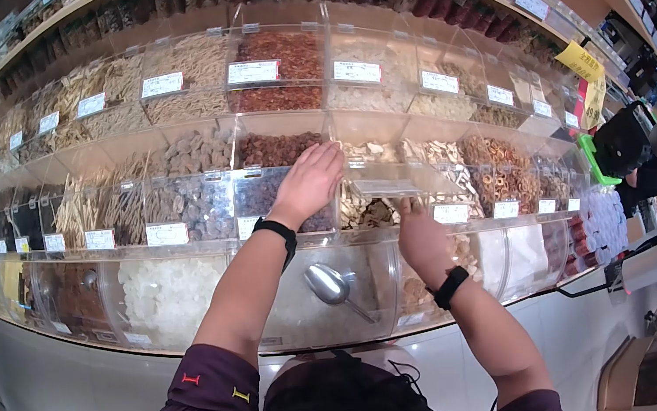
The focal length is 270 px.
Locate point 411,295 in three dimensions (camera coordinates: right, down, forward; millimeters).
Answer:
(258, 280, 784)

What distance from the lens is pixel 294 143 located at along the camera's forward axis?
585mm

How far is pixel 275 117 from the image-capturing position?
563 mm

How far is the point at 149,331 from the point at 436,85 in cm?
96.0

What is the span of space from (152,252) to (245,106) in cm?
38.1

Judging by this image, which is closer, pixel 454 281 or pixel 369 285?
pixel 454 281

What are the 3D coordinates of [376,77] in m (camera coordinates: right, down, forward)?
(0.090, -0.254, 0.487)

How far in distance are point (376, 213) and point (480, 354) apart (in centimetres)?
36.0

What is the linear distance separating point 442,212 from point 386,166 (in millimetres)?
173

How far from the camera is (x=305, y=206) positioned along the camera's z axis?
0.443m

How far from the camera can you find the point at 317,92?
513mm

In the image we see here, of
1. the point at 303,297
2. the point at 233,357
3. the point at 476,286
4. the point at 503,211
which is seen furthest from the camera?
the point at 303,297

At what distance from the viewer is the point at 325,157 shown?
1.504 feet

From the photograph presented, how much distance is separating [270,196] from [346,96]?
0.846 feet

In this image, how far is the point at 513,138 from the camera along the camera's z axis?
0.744 metres

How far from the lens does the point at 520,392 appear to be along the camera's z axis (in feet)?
0.705

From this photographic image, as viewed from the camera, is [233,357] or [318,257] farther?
[318,257]

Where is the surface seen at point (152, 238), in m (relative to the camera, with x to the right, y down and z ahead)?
(-0.339, 0.058, 0.436)

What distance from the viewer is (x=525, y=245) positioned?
92.2 cm

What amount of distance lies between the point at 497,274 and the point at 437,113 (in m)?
0.599

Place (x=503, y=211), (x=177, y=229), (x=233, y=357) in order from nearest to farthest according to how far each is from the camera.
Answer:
(x=233, y=357) < (x=177, y=229) < (x=503, y=211)

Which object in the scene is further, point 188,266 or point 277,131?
point 188,266

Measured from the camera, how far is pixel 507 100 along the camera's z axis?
0.536 meters
